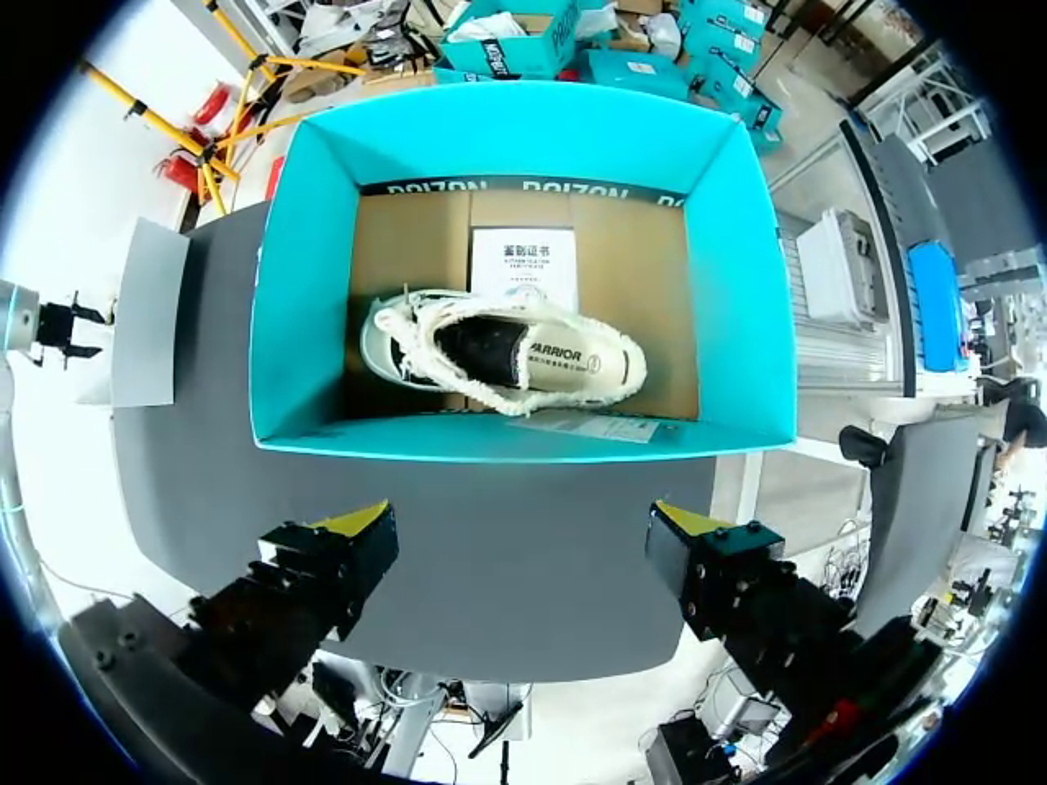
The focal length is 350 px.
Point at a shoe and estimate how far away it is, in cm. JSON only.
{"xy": [521, 355], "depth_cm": 25.3}
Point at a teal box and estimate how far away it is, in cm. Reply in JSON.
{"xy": [350, 151], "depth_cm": 24.9}
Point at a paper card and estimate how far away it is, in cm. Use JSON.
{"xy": [514, 260], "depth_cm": 34.4}
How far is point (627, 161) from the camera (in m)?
0.275
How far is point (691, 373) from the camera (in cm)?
34.2
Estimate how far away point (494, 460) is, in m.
0.191
